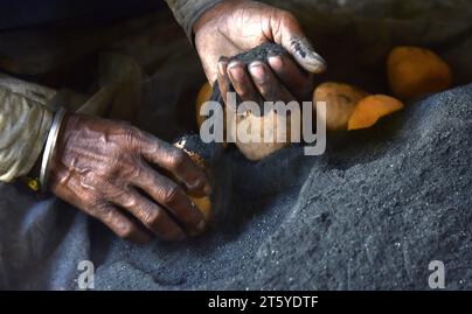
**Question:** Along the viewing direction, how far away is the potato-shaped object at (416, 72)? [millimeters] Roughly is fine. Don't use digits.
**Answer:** One thousand eighty-two millimetres.

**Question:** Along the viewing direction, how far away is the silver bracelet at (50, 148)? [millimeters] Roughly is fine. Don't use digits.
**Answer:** Eight hundred fifty-seven millimetres.

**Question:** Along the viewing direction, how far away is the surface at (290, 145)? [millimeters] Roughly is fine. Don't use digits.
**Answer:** Nine hundred thirty-four millimetres.

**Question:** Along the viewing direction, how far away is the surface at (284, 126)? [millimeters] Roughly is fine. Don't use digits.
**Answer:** Nine hundred twenty-nine millimetres.

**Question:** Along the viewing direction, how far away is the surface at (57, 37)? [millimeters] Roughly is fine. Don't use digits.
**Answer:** One thousand forty-four millimetres.

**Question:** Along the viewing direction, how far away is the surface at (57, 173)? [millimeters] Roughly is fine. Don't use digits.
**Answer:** Eight hundred sixty-six millimetres.

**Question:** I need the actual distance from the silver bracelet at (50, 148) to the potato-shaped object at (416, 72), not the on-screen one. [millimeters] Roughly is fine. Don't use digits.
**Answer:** Three hundred eighty millimetres.

